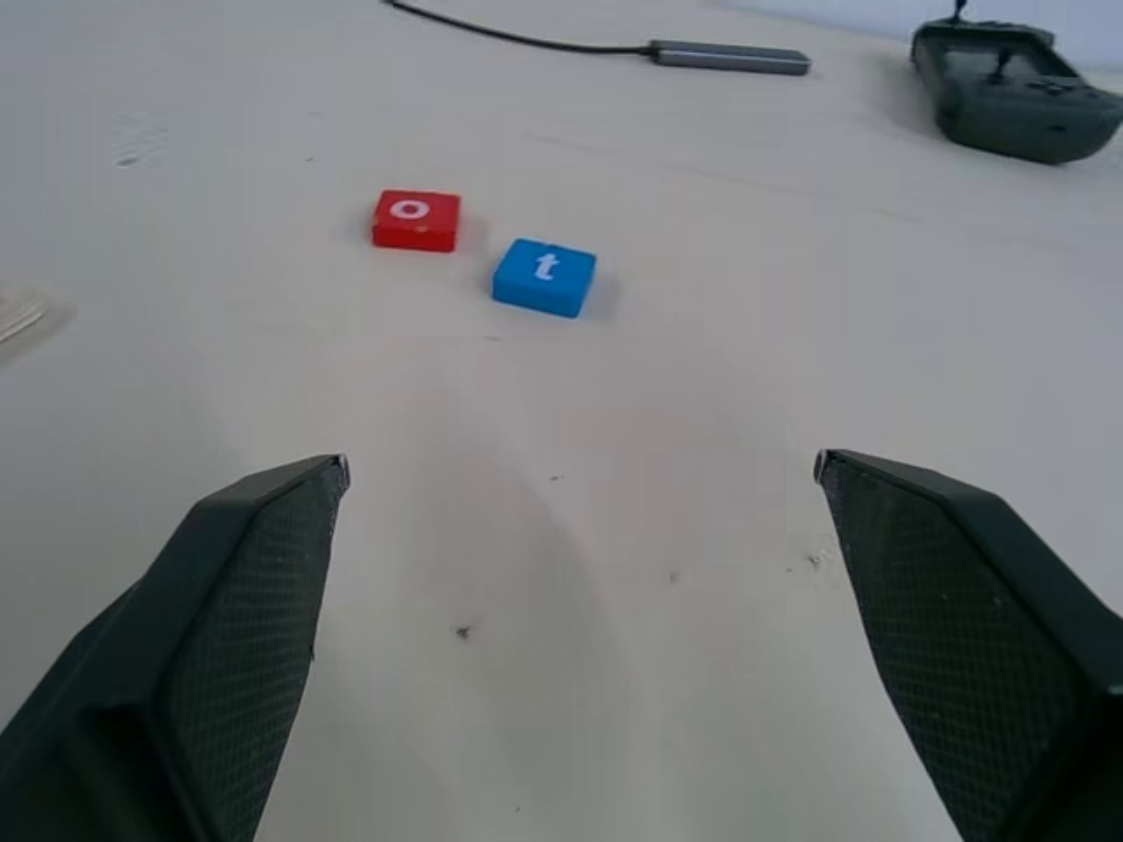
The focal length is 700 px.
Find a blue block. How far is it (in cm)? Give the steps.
Location: (539, 276)
Endpoints: (499, 267), (588, 287)
Span in the image = √((588 - 499)² + (287 - 267)²) = 91 px
Real span ≈ 3.2 cm
Distance = focal length · real span / span in the image = 700 · 3.2 / 91 = 24.6 cm
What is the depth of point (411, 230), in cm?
25.8
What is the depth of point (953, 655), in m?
0.071
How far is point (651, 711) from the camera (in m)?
0.143
